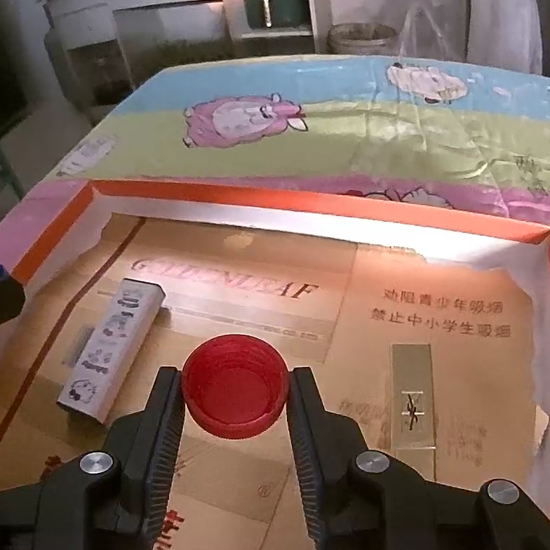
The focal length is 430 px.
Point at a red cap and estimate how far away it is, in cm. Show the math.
Location: (236, 377)
Edges: (234, 334), (234, 438)
Span in pixels = 438 - 334 = 104 px
Actual span ≈ 3.0 cm
Depth = focal length * actual span / span in pixels = 430 * 3.0 / 104 = 12.4 cm
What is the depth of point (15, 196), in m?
1.643
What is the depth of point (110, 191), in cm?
29.3
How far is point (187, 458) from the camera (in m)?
0.172
